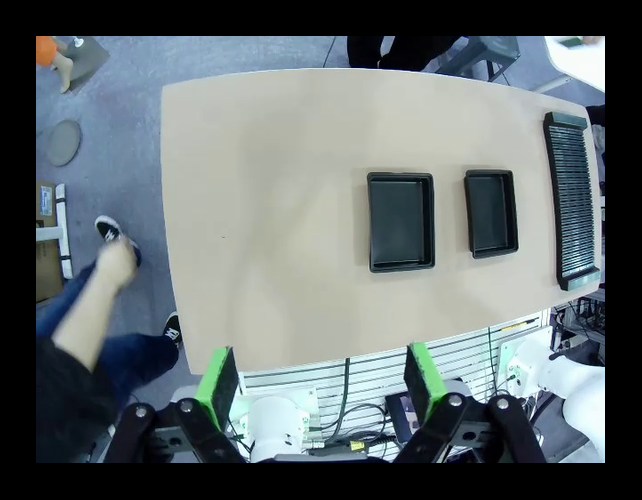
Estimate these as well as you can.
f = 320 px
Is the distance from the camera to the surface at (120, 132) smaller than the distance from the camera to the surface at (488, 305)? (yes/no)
No.
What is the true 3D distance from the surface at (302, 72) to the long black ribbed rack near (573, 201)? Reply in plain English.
The surface at (302, 72) and the long black ribbed rack near (573, 201) are 0.77 m apart.
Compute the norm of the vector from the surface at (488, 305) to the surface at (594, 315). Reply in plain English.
A straight line from the surface at (488, 305) to the surface at (594, 315) would be 1.69 m long.
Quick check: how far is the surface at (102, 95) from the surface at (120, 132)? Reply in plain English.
Measured point to point, the surface at (102, 95) and the surface at (120, 132) are 0.26 m apart.
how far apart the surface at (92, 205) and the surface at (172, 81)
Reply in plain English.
The direct distance between the surface at (92, 205) and the surface at (172, 81) works out to 0.73 m.
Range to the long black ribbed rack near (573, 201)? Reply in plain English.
The distance from the camera to the long black ribbed rack near (573, 201) comes out to 0.68 m.
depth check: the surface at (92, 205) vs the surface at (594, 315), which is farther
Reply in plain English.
When the surface at (92, 205) and the surface at (594, 315) are compared by camera distance, the farther is the surface at (594, 315).
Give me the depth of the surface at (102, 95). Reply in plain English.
In this image, the depth of the surface at (102, 95) is roughly 1.23 m.
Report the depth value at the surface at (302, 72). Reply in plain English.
The surface at (302, 72) appears at a camera distance of 0.57 m.
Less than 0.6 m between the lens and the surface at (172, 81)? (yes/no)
No.
